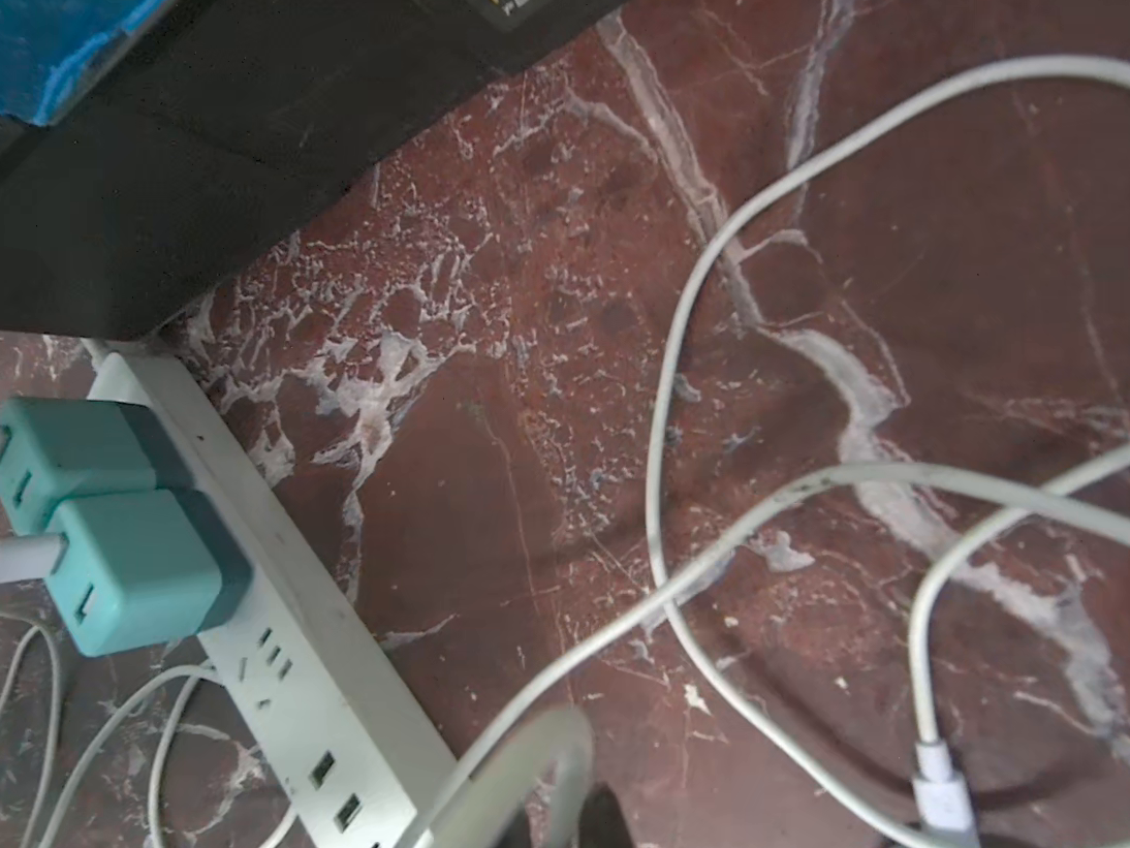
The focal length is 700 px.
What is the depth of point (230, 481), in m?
0.252
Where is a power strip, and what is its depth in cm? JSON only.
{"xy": [355, 753], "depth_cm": 20.6}
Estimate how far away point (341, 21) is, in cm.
16.9
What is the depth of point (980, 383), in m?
0.153
